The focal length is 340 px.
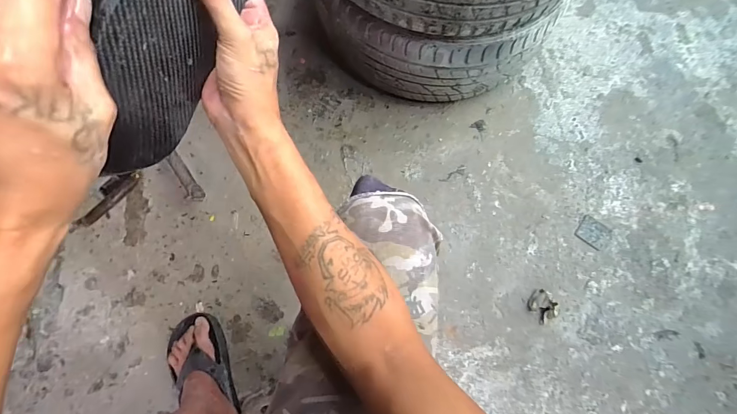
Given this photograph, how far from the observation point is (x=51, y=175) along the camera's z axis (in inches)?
6.77

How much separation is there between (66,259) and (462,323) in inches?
35.15

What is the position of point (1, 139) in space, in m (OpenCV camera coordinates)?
(-0.165, -0.030, 0.154)

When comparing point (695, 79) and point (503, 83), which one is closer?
point (503, 83)

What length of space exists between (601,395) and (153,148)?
924 mm

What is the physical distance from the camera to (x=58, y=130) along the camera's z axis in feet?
0.545

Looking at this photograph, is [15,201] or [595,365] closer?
[15,201]

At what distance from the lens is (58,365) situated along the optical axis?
0.724 meters

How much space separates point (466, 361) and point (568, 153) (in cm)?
57.9

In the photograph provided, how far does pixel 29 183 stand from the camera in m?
0.169

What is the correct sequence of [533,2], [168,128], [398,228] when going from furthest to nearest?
[533,2] → [398,228] → [168,128]

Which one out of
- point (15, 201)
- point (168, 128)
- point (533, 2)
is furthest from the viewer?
point (533, 2)

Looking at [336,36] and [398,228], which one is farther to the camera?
[336,36]

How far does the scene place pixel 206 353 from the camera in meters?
0.686

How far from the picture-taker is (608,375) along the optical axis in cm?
73.7

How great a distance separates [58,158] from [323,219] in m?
0.175

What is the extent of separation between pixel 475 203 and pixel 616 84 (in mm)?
549

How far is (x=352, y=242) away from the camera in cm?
30.8

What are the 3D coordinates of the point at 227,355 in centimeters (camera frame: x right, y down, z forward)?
(-30.1, 31.7, 73.1)

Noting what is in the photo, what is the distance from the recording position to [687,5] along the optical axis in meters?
1.043

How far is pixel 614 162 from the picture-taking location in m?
0.887

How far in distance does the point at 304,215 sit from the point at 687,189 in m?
1.102

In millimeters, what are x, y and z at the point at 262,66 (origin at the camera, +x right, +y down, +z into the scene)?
(-86, -114, 278)
